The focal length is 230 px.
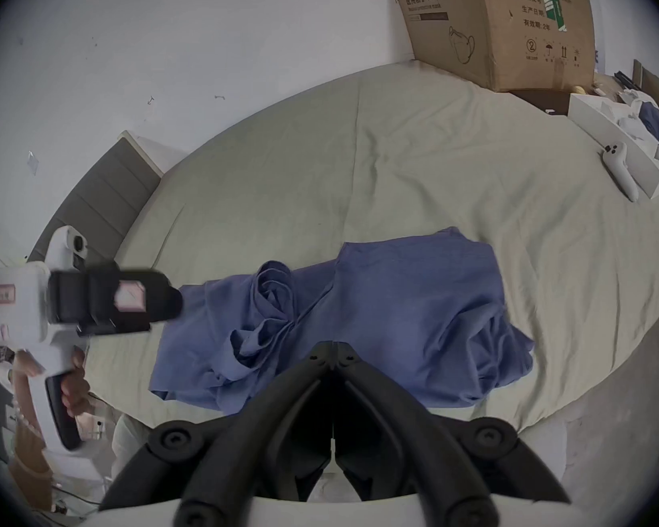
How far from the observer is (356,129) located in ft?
1.396

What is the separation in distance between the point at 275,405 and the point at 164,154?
145.2cm

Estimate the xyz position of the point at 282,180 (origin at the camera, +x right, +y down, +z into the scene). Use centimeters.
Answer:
(-9.0, -15.7, 40.8)

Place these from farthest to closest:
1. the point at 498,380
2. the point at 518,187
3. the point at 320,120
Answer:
the point at 320,120 → the point at 518,187 → the point at 498,380

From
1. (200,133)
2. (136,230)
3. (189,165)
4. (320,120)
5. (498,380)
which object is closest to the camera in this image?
(498,380)

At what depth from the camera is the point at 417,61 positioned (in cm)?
66.0

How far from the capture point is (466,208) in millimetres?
238

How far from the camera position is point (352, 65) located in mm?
744

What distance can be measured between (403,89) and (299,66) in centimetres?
55.6

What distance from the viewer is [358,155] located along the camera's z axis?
365 millimetres

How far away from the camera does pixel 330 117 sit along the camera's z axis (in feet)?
1.688

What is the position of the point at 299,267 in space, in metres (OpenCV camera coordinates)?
(-0.037, 0.006, 0.279)

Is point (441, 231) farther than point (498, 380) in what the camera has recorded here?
Yes

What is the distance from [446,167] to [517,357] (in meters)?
0.262

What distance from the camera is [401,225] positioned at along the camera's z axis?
258 millimetres

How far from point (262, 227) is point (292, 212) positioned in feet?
0.178

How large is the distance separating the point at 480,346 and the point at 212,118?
4.193 feet

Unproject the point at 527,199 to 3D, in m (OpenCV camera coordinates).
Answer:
(0.252, -0.077, 0.210)

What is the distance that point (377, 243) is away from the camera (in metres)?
0.232

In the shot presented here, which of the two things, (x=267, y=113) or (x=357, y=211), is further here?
(x=267, y=113)

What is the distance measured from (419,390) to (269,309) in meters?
0.170

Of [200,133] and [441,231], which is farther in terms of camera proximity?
[200,133]

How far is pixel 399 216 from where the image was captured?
267mm
